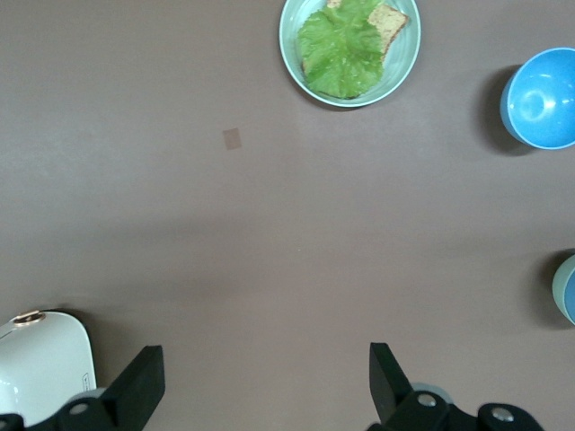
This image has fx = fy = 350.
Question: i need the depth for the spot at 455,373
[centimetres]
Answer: 59.2

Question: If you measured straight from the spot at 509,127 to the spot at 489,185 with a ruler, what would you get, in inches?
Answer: 3.7

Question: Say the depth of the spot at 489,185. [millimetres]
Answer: 544

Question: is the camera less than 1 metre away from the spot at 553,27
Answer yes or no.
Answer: Yes

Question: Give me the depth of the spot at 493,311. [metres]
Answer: 0.575

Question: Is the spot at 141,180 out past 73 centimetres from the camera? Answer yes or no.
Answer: No

